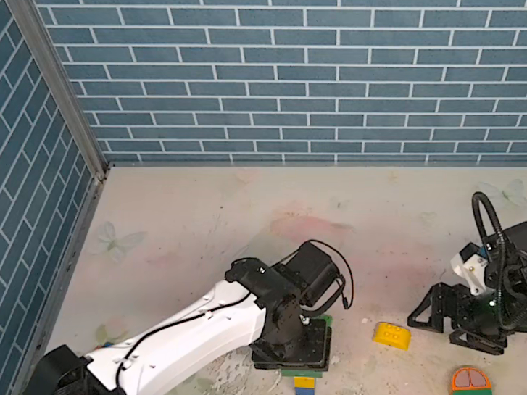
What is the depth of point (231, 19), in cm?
99.2
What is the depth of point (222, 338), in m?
0.541
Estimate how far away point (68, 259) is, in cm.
112.3
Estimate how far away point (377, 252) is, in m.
1.076
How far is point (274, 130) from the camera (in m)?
1.197
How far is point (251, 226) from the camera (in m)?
1.120
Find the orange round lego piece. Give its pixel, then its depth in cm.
(465, 377), 88.3 cm
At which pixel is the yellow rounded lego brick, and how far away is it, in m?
(395, 336), 0.946 m
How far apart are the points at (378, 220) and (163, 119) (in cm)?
52.3
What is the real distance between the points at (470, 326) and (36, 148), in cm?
86.5
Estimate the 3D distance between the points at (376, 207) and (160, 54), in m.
0.539
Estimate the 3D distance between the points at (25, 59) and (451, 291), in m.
0.882
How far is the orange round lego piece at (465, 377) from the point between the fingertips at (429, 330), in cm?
14.1
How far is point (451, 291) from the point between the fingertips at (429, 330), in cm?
10.3
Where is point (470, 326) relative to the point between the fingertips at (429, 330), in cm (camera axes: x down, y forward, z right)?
-2.5, -9.3, 3.9
